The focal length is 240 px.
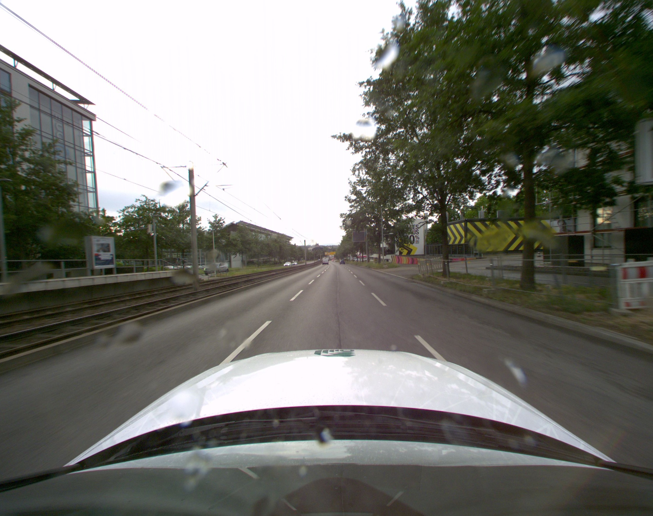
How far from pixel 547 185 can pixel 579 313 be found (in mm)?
8507

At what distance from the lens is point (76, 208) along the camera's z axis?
2060cm

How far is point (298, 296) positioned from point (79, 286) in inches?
394

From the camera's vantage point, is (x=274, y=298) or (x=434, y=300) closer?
(x=434, y=300)

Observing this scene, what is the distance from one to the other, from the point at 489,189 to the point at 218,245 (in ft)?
155

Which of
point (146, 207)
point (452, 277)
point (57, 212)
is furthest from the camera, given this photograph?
point (146, 207)

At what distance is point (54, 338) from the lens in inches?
227

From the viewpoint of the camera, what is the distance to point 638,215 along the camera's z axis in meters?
13.7

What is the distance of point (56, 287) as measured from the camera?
10.1 m

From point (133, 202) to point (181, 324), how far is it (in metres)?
33.8

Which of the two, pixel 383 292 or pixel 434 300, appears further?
pixel 383 292

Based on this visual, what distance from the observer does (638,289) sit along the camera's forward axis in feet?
19.1

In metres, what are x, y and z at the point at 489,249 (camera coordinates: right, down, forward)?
(26.40, -1.24, 40.83)

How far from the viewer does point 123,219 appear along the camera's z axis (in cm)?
2981

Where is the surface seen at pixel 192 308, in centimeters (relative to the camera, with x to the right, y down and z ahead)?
(-441, 164, 777)

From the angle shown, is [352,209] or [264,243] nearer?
[352,209]

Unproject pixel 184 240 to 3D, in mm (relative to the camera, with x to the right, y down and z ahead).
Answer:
(-20759, -2268, 34685)

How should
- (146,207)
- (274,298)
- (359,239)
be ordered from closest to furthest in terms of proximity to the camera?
1. (274,298)
2. (146,207)
3. (359,239)

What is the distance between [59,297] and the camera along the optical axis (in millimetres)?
10802

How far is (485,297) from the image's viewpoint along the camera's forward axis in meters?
8.05

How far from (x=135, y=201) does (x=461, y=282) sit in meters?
37.5

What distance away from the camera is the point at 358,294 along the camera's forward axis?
401 inches

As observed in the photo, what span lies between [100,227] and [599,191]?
3997 cm
